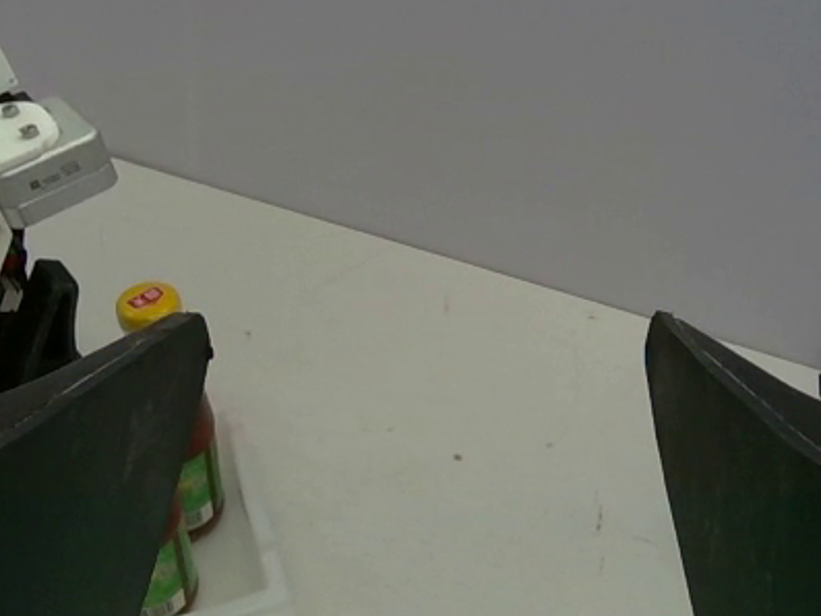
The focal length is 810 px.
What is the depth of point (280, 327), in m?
0.691
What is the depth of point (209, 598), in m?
0.501
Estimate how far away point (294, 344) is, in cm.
67.8
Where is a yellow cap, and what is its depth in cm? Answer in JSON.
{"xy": [151, 300], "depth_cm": 43.0}
